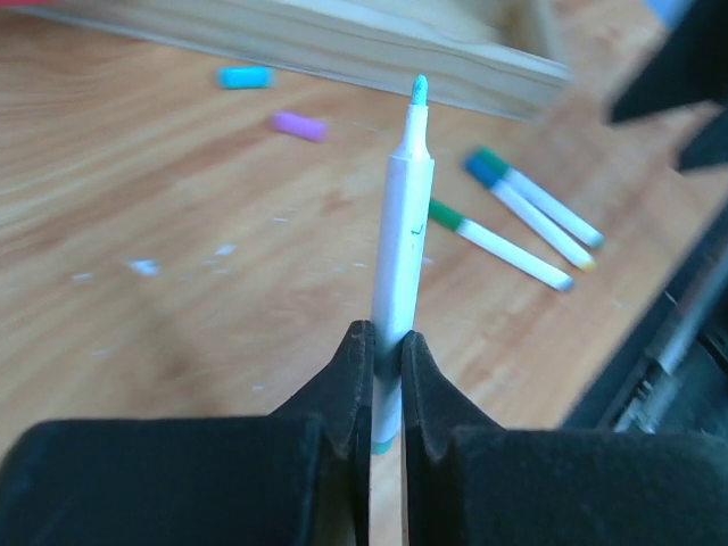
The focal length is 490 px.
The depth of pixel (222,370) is 25 cm.
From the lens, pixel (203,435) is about 3 cm away.
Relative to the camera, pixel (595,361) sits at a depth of 34 cm.
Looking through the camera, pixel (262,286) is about 28 cm away.
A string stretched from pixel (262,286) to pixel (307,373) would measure 5 cm.
